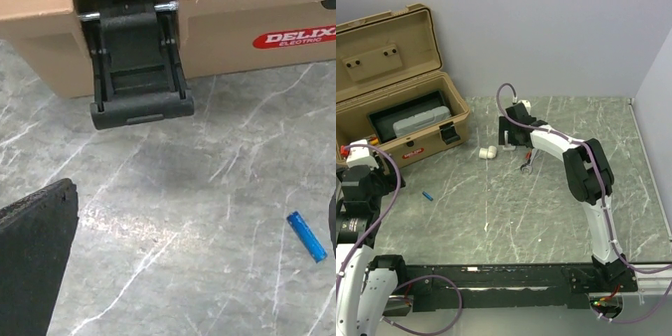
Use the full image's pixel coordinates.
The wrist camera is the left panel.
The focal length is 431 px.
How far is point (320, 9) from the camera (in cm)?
29.2
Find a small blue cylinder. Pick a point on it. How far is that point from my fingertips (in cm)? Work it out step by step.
Where the fingertips would meet: pixel (202, 190), depth ≈ 14.9 cm
Small blue cylinder: pixel (305, 235), depth ≈ 34.4 cm
Ahead = object depth - fingertip depth = 34.4 - 14.9 = 19.5 cm
Right of the fingertips ≈ 7.4 cm
Down from the fingertips ≈ 6.0 cm
Distance = √(ahead² + right² + down²) = √(19.5² + 7.4² + 6.0²) = 21.7 cm
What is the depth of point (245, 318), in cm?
32.8
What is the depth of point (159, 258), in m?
0.336
